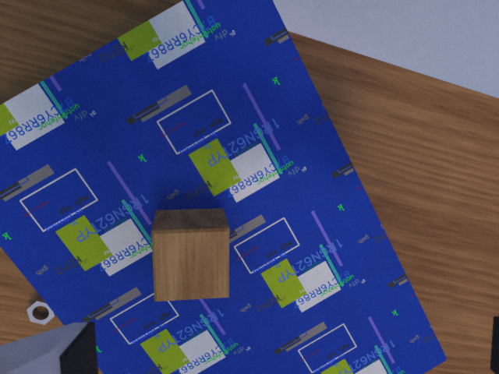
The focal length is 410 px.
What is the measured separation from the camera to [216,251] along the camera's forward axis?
6.97 inches

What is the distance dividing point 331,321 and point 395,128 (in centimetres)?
11.5

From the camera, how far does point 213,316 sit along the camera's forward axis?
22.0cm

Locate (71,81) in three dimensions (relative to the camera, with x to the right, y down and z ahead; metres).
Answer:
(-0.079, -0.047, 0.183)

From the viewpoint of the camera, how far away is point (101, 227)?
0.656ft

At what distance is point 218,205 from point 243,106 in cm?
5.0

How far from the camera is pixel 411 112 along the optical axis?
9.36 inches

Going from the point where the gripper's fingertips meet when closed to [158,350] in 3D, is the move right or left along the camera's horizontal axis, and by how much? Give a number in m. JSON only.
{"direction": "left", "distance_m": 0.060}

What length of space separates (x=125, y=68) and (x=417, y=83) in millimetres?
159

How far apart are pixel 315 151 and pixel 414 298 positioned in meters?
0.105

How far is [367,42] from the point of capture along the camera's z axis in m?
0.226

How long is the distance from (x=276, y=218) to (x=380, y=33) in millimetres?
116

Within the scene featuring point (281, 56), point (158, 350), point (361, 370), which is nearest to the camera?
point (281, 56)

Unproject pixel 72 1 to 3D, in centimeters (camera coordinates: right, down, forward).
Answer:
(-8.5, -8.9, 19.9)

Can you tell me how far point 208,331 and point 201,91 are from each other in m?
0.125

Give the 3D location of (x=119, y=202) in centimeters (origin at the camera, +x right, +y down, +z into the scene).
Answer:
(-6.2, 0.7, 19.9)

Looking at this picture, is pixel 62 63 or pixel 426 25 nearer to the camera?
pixel 62 63

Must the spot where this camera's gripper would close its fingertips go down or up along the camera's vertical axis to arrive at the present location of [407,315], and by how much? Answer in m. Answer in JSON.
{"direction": "down", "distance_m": 0.029}

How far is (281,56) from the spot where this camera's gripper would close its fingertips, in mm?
131

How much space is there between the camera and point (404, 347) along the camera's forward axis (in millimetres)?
242

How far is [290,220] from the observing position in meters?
0.214

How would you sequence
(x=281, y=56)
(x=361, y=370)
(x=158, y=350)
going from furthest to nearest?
(x=361, y=370) → (x=158, y=350) → (x=281, y=56)

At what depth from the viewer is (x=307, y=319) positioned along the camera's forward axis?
0.228 metres

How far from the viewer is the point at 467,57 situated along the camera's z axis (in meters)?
0.237

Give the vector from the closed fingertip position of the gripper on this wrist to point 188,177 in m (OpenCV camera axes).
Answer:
(-0.041, -0.049, 0.085)

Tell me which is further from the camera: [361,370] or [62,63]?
[361,370]
